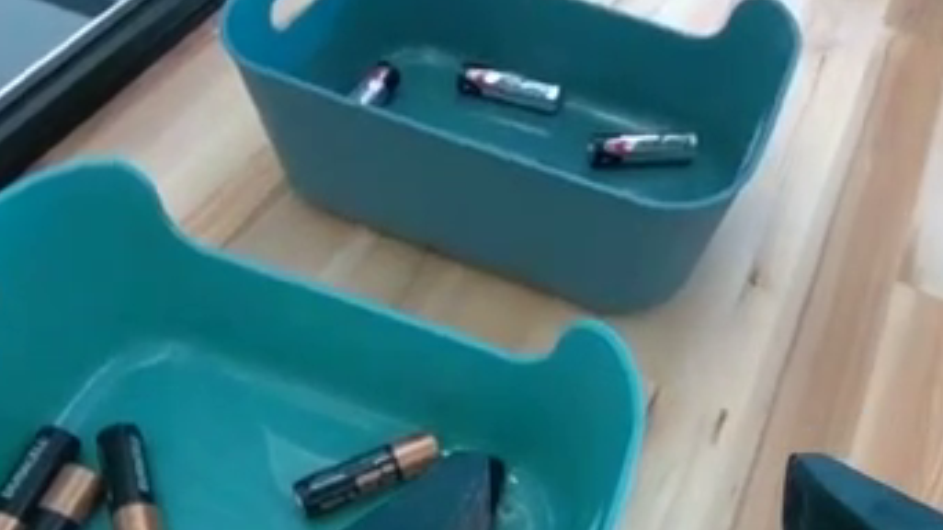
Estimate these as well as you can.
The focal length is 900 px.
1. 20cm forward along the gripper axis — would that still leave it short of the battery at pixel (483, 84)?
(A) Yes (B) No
(A) Yes
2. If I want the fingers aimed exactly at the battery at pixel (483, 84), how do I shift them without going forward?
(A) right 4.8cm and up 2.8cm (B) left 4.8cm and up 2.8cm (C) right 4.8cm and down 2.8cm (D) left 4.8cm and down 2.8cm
(B) left 4.8cm and up 2.8cm
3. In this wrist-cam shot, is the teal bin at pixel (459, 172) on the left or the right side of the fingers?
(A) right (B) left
(B) left
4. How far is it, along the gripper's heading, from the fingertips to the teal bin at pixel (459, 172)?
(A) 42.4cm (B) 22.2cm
(B) 22.2cm
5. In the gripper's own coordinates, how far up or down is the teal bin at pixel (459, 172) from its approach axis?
Up 0.5cm.
